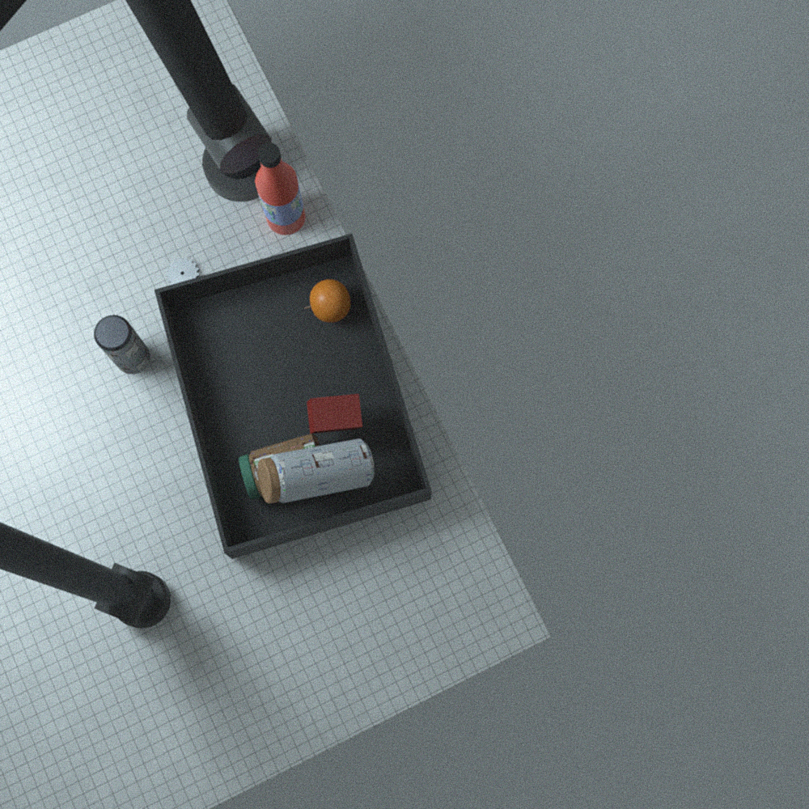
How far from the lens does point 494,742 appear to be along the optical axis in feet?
8.129

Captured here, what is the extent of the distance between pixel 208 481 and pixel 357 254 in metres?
0.394

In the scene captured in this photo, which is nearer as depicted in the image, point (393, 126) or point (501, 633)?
point (501, 633)

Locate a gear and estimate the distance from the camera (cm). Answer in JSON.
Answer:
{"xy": [180, 269], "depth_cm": 189.0}

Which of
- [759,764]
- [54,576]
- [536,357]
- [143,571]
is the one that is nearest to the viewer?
[54,576]

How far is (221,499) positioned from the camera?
1813mm

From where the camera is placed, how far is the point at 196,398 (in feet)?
6.064

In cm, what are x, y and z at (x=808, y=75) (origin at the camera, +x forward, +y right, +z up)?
(280.7, 91.0, 74.0)

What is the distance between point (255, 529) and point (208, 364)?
0.850 ft

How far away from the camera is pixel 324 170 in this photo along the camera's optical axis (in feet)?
9.065

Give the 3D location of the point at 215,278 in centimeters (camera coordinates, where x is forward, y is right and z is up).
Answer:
(182.5, -27.7, 18.4)

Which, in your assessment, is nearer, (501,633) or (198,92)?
(198,92)

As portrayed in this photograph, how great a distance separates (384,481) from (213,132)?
551 mm

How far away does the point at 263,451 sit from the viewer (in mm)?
1768

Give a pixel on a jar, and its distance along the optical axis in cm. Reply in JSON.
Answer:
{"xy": [315, 471], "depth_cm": 168.6}

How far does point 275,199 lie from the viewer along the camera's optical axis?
1774mm

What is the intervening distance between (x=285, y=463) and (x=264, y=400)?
19.6 centimetres

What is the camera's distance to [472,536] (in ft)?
5.908

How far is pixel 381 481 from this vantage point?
5.962 feet
